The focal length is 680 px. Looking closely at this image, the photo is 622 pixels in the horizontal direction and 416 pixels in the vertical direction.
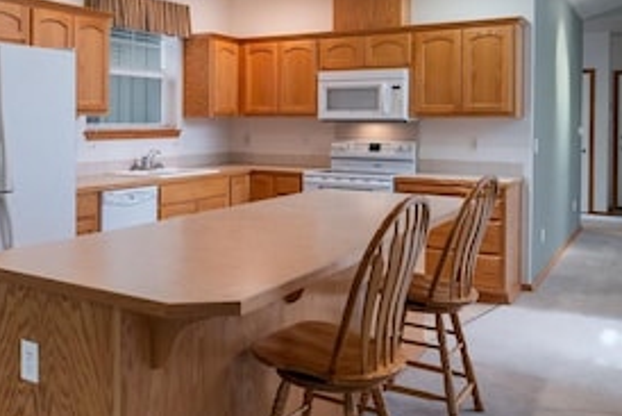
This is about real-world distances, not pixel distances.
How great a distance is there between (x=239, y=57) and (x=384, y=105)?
154 centimetres

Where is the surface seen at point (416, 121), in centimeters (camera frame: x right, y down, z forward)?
(85, -75, 597)

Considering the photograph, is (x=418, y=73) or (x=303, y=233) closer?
(x=303, y=233)

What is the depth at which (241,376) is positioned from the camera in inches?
88.9

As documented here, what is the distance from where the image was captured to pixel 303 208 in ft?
10.7

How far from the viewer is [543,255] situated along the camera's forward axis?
6353mm

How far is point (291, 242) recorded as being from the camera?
2.32 m

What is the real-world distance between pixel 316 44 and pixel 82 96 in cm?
227

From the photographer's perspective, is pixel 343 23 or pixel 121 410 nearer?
pixel 121 410

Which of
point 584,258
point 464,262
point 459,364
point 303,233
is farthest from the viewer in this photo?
point 584,258

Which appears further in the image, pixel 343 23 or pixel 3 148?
pixel 343 23

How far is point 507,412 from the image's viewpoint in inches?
133

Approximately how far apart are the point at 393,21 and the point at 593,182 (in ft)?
19.6

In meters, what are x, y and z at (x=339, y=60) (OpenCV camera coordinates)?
(0.22, -1.27, 5.81)

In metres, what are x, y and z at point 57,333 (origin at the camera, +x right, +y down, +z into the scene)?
(-0.67, 0.33, 1.75)

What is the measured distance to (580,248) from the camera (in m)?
7.77

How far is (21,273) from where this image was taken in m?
1.72

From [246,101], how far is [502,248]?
8.32ft

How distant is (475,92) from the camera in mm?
5400

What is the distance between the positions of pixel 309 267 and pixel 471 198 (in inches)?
48.1

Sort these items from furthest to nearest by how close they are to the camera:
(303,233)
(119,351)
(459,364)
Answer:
(459,364), (303,233), (119,351)

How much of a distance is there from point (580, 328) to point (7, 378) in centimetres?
390

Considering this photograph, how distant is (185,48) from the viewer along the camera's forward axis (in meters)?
5.96
